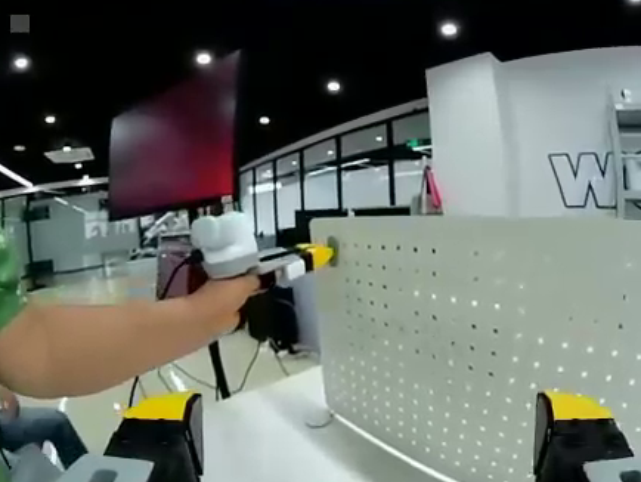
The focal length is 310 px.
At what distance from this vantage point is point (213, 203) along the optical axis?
0.662 metres

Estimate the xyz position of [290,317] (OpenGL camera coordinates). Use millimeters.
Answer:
(-273, -657, -2659)

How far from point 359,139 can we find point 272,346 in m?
3.209

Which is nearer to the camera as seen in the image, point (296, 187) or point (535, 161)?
point (535, 161)

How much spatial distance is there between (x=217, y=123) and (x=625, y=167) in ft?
7.032

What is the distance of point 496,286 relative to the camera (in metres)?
0.264

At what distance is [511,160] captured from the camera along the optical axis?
2.229m

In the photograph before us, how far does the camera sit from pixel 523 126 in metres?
2.167

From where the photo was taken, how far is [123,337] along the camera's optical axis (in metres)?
0.272

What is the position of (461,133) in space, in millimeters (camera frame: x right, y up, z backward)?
(1200, 955, -2410)

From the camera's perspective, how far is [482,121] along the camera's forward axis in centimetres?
223.0

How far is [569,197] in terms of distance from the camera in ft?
6.237

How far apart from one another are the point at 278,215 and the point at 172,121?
5.199m

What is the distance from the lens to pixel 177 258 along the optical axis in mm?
880

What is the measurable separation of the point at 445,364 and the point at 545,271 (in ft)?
0.538

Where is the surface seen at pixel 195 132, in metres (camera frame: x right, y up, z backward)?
(-0.302, 0.255, -0.669)

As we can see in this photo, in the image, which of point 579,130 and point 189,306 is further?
point 579,130

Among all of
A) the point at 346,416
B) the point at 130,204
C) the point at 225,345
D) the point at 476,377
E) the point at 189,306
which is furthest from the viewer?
the point at 225,345

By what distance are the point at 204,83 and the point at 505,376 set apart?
2.653ft

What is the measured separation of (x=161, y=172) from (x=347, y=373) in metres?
0.660

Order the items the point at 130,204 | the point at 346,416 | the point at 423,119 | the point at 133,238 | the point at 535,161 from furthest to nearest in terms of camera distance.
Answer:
the point at 133,238 → the point at 423,119 → the point at 535,161 → the point at 130,204 → the point at 346,416

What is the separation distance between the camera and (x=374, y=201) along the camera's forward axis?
4.322 meters
